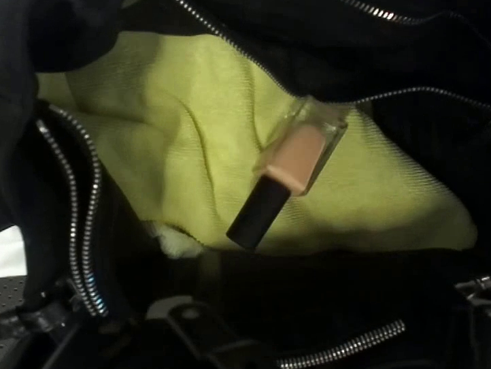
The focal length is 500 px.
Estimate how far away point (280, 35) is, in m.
0.229
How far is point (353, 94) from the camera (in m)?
0.252
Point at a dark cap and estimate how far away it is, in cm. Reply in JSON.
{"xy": [270, 194], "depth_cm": 26.0}
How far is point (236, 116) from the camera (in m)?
0.283
